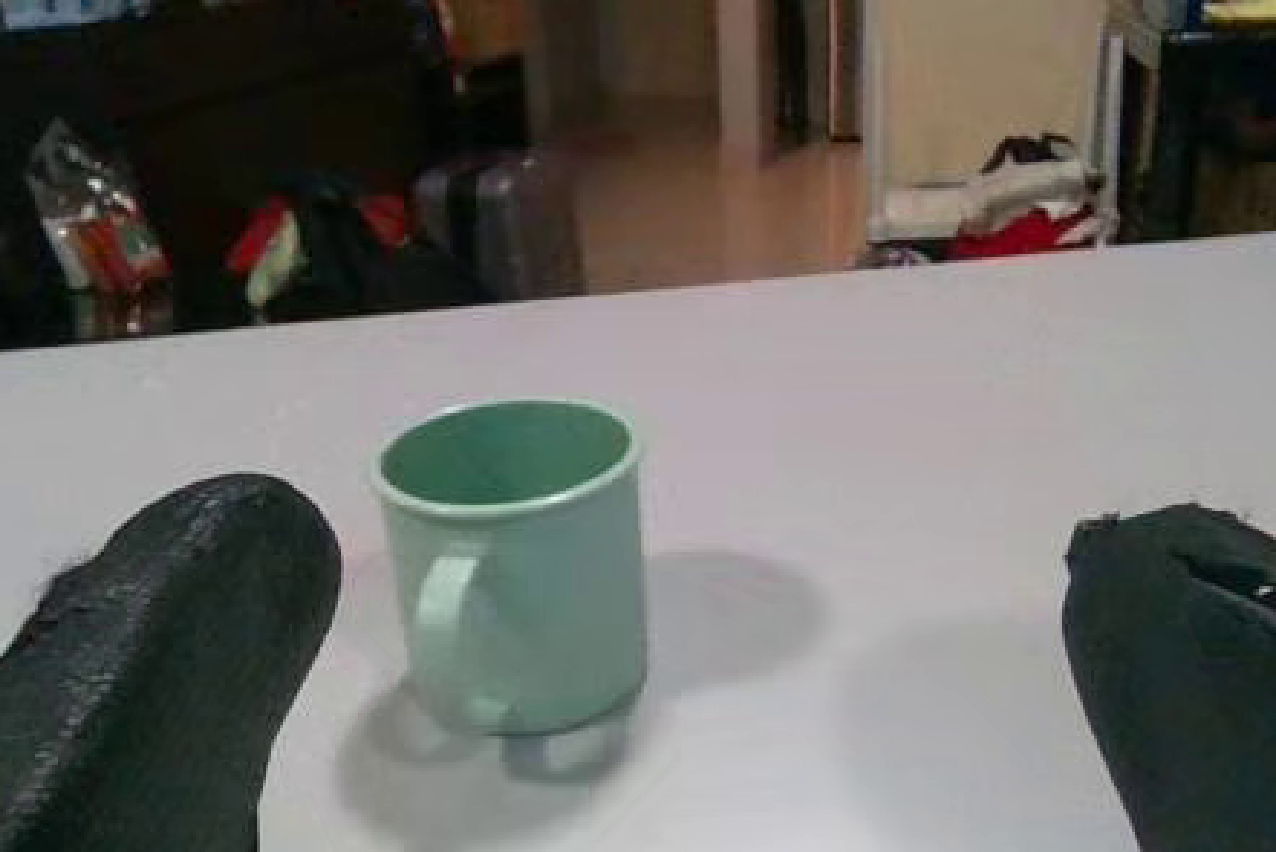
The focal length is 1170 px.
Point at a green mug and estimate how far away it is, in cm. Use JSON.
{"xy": [509, 570], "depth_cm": 30.3}
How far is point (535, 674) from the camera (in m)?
0.324
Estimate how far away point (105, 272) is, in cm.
168.7
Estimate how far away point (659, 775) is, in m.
0.327
